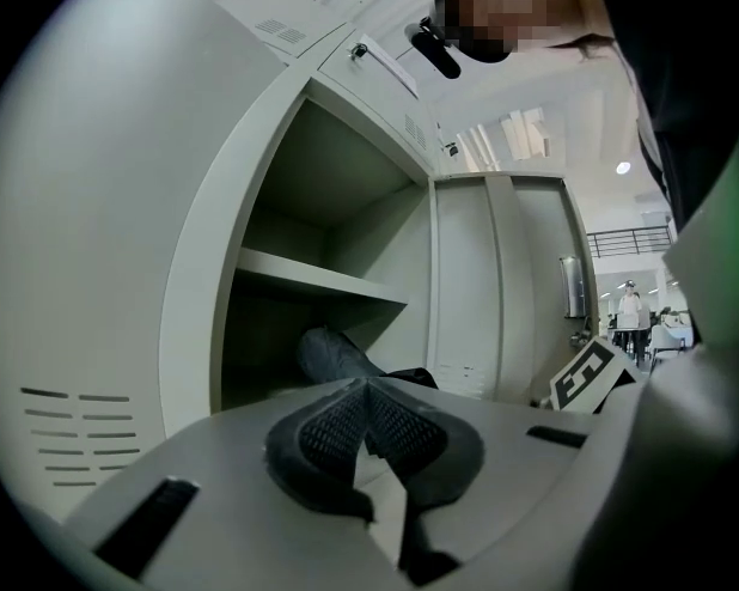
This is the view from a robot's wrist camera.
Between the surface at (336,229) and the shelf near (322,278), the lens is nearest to the shelf near (322,278).
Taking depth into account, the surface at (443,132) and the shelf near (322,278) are 53.3 cm apart.
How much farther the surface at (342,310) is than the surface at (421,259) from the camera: 13.5 cm.
